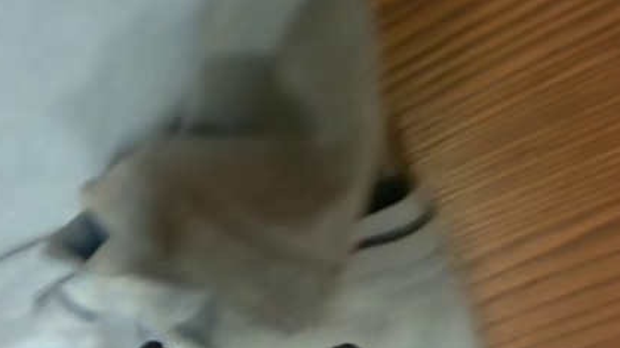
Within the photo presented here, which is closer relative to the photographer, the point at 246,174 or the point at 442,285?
the point at 246,174

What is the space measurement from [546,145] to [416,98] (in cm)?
4.3

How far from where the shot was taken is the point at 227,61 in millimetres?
137

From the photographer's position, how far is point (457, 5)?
0.134 metres

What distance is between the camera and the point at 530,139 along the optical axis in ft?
0.505

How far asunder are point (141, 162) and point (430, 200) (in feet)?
0.308

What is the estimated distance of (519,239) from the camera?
0.561 ft

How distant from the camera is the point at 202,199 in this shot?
0.146 m

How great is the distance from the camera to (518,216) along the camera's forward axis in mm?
167

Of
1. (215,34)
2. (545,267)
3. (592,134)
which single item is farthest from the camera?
(545,267)

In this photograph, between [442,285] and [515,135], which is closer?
[515,135]

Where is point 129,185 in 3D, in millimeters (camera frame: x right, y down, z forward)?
(-57, 4, 146)

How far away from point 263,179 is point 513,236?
87mm

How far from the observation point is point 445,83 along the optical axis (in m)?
0.144

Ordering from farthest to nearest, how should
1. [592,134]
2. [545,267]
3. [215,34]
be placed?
[545,267], [592,134], [215,34]

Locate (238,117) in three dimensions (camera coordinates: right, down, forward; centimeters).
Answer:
(-2.2, -1.7, 14.5)

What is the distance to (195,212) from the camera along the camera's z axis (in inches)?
5.77

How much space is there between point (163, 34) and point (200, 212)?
5.4 centimetres

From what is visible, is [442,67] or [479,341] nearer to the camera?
[442,67]

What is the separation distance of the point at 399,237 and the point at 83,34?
0.119 metres

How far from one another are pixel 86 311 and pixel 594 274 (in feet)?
0.612

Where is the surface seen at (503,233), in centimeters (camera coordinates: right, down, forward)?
(6.4, 2.0, 17.0)

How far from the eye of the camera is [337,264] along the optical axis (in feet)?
0.547
